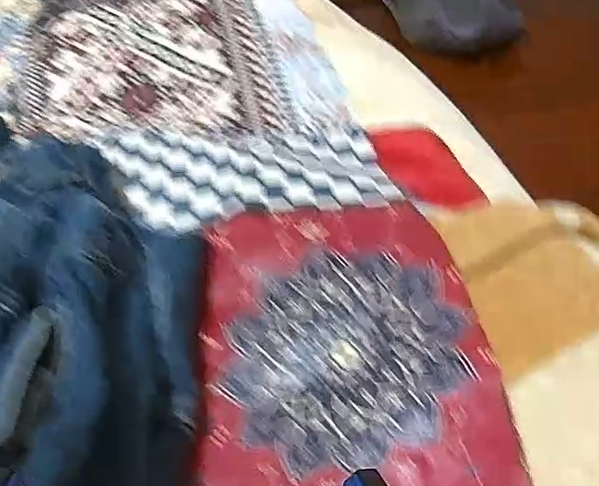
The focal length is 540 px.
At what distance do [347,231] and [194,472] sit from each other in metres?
0.145

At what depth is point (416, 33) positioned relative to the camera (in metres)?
1.232

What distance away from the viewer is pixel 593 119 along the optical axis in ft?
3.496

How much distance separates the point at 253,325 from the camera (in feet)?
0.848

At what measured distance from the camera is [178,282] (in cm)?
25.5

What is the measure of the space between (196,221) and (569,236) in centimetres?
21.4

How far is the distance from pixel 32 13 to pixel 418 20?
953 millimetres

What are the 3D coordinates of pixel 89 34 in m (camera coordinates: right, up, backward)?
(-0.180, 0.200, -0.446)

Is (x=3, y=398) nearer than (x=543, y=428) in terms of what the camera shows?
Yes

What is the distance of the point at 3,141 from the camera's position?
1.005ft

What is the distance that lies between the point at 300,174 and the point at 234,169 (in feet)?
0.134

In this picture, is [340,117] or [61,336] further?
[340,117]

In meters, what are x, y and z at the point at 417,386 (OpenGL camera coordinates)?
(0.052, -0.058, -0.220)

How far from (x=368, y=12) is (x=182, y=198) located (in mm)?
1292

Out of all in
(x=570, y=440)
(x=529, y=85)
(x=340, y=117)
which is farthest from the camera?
(x=529, y=85)

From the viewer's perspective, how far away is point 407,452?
0.202m

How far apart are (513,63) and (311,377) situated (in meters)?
1.226

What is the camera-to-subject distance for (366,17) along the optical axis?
54.95 inches

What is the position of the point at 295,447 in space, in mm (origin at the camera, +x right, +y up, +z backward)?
(0, -86, -217)

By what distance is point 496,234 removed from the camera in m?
0.271

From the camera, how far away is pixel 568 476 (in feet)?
0.595

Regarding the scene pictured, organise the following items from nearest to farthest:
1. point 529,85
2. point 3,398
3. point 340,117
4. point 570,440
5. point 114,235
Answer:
point 3,398
point 570,440
point 114,235
point 340,117
point 529,85

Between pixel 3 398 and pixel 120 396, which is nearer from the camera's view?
pixel 3 398
